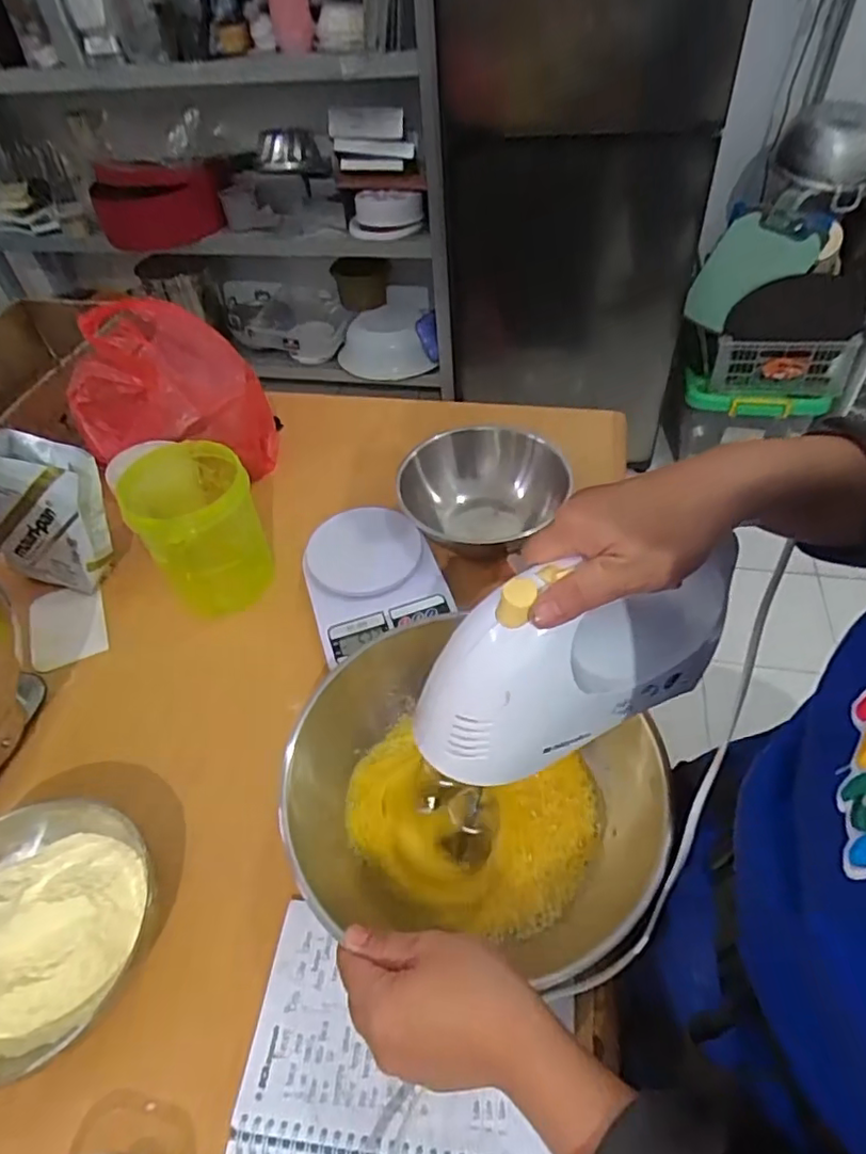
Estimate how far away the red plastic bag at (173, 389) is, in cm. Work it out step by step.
Edge pixels: (67, 400), (268, 400)
True size ≈ 25.9 cm
Apparent size = 268 - 67 = 201 px
Focal length ≈ 630 px
Depth = focal length * true size / apparent size = 630 * 25.9 / 201 = 81.2 cm
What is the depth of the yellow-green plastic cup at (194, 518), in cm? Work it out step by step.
Edge pixels: (147, 451), (258, 600)
True size ≈ 19.4 cm
Apparent size = sqrt((258 - 147)^2 + (600 - 451)^2) = 186 px
Depth = focal length * true size / apparent size = 630 * 19.4 / 186 = 65.7 cm
